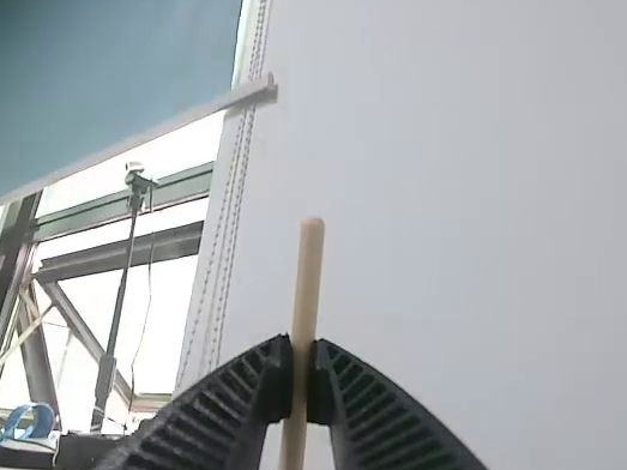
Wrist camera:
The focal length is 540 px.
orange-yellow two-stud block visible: No.
estimated depth of the spot at (x=155, y=44): 1068 mm.
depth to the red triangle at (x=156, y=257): Not found.
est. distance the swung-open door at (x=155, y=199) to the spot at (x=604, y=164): Not in frame.
